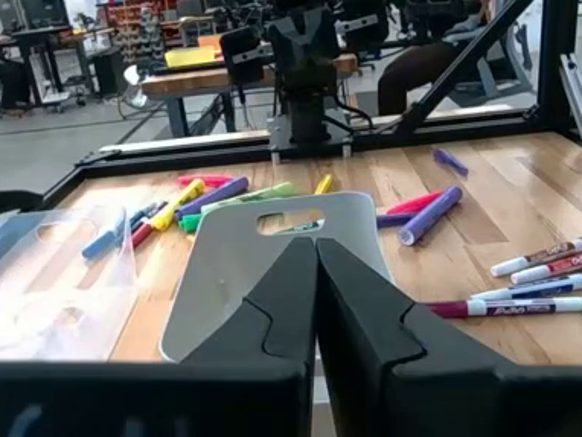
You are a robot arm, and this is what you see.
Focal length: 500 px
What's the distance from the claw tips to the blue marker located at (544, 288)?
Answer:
Distance is 33.7 cm.
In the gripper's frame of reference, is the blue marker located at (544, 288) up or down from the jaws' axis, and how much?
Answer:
The gripper should go 15.1 cm down.
